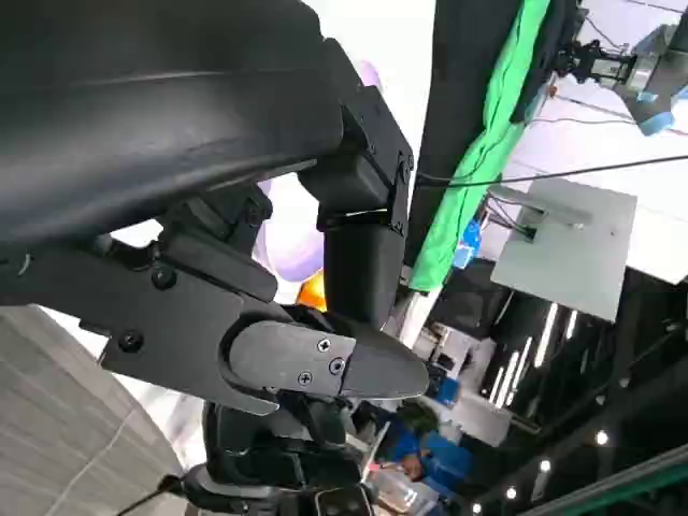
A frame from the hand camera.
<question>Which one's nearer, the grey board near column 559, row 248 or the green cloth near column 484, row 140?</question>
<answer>The green cloth</answer>
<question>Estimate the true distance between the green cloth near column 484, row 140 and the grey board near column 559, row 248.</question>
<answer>0.76 metres</answer>
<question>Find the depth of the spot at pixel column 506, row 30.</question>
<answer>0.55 metres</answer>
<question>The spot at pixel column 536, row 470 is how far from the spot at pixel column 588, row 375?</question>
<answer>1.05 metres</answer>
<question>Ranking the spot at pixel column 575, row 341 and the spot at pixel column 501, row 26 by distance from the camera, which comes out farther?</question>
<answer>The spot at pixel column 575, row 341</answer>
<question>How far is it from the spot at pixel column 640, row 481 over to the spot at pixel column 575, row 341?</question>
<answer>1.62 metres</answer>
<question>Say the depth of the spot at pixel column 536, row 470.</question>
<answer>4.06 metres</answer>
